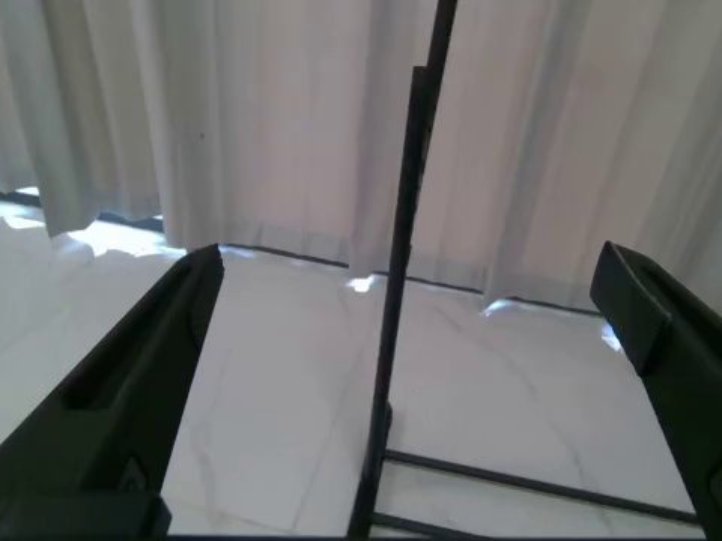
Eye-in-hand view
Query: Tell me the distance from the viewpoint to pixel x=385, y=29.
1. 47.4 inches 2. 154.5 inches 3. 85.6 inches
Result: 1
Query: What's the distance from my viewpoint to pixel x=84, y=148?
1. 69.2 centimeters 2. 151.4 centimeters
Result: 2
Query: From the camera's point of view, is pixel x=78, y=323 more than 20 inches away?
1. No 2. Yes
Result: 2
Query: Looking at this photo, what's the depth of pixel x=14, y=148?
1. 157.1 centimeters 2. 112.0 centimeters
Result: 1
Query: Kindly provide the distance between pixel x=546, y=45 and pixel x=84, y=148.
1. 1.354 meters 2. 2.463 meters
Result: 1
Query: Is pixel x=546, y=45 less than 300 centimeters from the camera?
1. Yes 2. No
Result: 1
